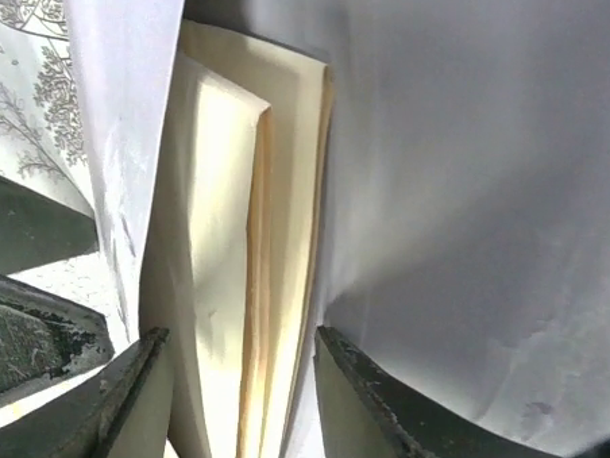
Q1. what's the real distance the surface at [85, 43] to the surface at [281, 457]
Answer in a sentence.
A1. My estimate is 0.132 meters.

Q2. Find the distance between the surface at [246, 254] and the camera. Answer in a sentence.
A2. I'd say 0.140 meters.

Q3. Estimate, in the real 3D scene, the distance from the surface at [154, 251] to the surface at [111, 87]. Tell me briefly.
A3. Roughly 0.046 meters in a straight line.

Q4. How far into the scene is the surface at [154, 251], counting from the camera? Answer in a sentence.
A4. I'd estimate 0.161 meters.

